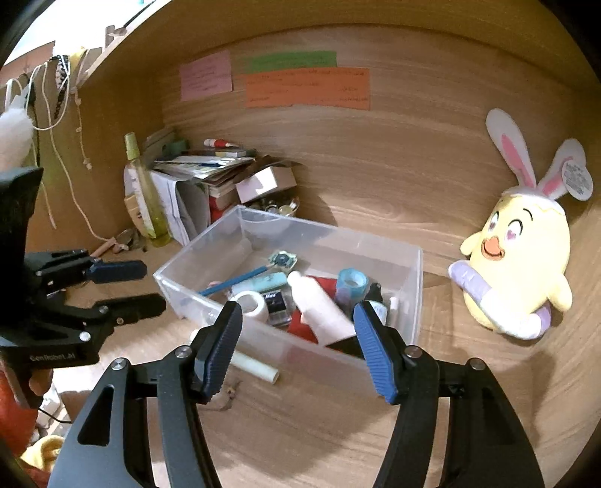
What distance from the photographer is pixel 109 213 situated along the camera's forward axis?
382 millimetres

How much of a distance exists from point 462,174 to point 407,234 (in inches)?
5.34

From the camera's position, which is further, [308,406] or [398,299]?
[398,299]

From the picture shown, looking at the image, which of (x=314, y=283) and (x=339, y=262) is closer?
(x=314, y=283)

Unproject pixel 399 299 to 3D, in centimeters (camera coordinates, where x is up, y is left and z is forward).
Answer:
(-6.2, -13.0, 26.6)

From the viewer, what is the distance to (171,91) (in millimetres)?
380

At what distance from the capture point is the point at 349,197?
365 millimetres

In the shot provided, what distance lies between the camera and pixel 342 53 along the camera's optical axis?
23.4 centimetres

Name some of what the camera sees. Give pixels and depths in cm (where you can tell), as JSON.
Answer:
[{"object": "pale tube", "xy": [255, 366], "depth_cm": 20.4}, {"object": "clear bin", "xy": [411, 270]}]

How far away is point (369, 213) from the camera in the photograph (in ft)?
1.194

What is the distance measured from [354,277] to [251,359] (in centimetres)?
15.9

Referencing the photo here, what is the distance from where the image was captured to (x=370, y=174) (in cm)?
32.7

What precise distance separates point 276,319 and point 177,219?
0.222 metres

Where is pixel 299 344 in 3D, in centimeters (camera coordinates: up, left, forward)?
(-7.0, -0.3, 16.2)

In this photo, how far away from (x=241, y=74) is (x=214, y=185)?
207 millimetres

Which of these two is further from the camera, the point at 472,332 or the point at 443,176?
the point at 443,176

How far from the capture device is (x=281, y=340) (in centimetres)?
17.0

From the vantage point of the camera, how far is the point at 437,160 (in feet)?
0.872
